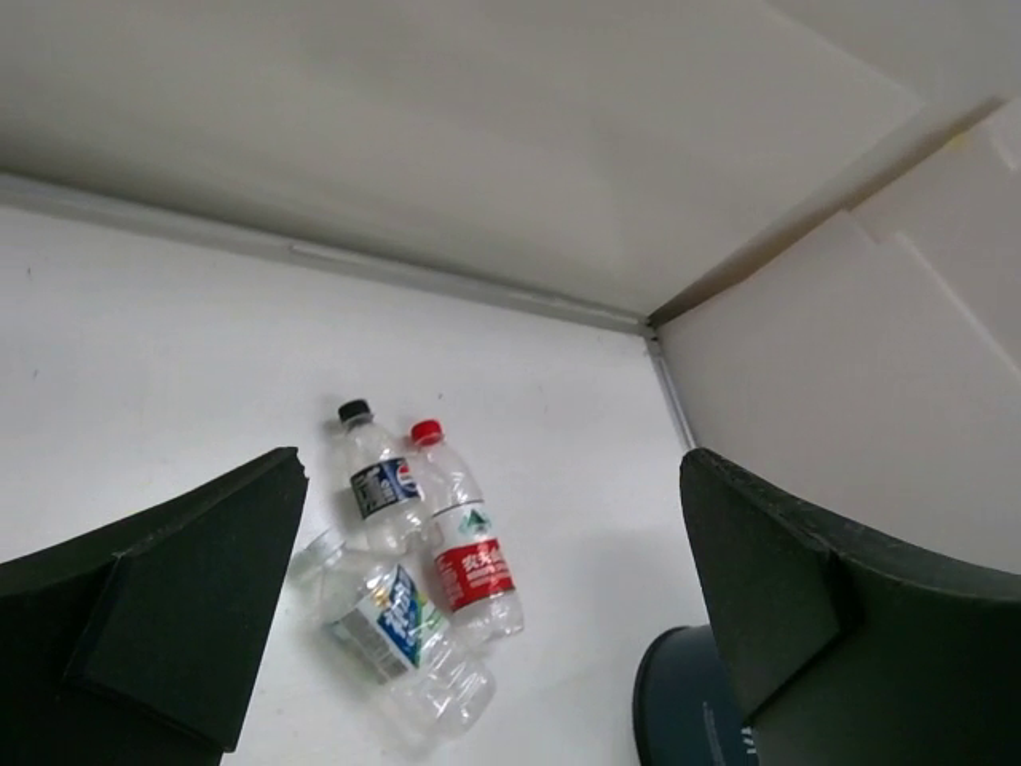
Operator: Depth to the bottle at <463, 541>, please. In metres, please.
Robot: 0.58 metres
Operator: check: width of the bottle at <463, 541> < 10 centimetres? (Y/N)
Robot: Y
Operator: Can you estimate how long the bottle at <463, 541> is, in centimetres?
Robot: 22 centimetres
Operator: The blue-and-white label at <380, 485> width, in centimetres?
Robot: 5 centimetres
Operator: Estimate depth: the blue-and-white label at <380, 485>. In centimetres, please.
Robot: 56 centimetres
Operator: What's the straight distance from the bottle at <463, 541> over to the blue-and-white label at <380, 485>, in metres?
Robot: 0.09 metres
